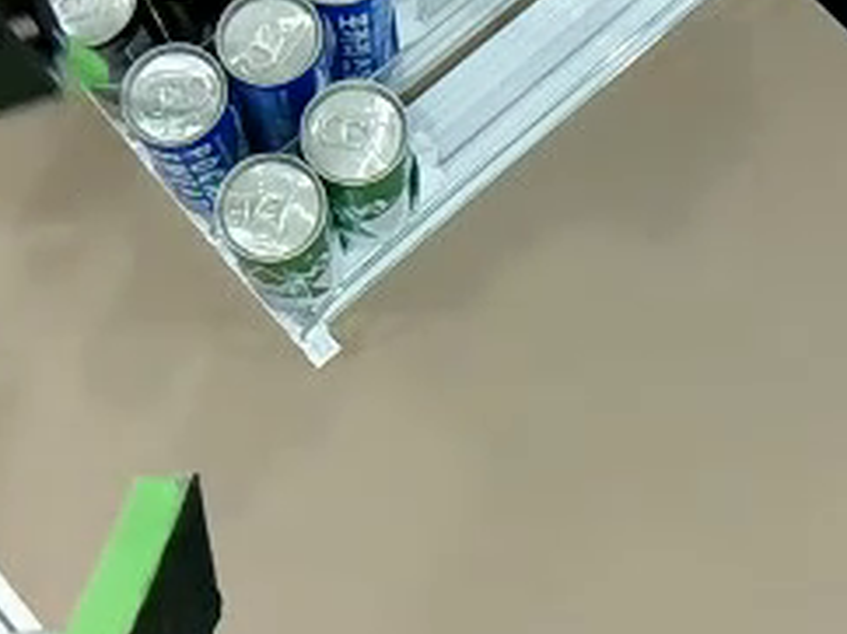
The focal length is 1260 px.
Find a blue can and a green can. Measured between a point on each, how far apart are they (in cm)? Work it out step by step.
Blue can: pixel (267, 29), depth ≈ 59.9 cm
Green can: pixel (355, 124), depth ≈ 58.9 cm
Difference in the image plane ≈ 6.4 cm
Depth difference = 59.9 − 58.9 = 1.0 cm
Straight-line distance = √(difference in the image plane² + depth difference²) = √(6.4² + 1.0²) = 6.5 cm
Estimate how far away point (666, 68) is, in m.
0.76
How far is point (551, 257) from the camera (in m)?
0.72
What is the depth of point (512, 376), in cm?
69.9
